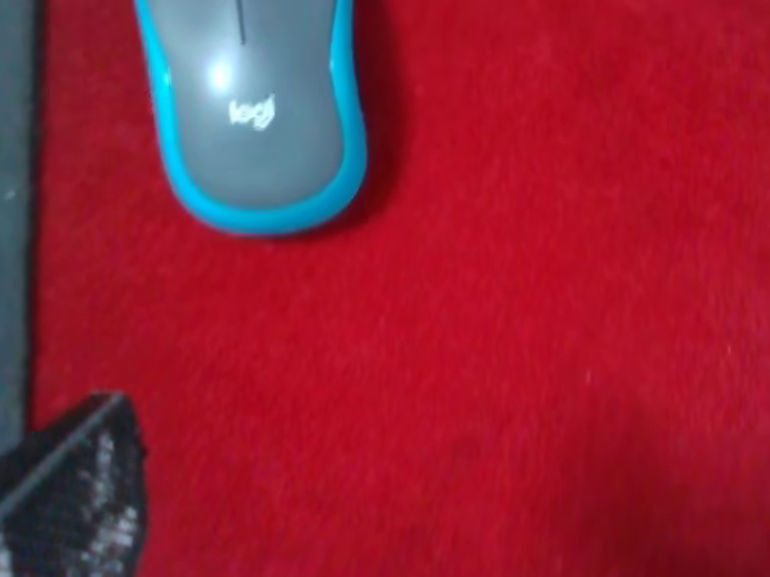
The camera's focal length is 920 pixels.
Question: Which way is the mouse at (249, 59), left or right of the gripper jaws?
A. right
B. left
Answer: B.

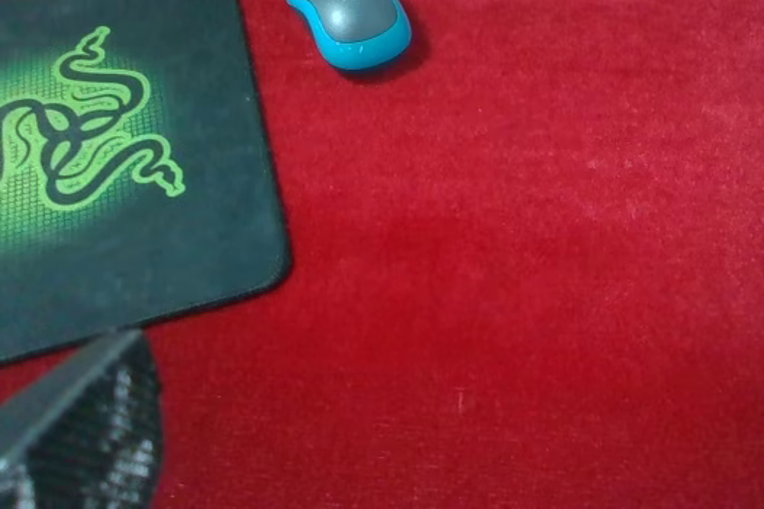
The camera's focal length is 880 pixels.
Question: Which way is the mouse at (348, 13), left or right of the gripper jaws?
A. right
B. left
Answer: B.

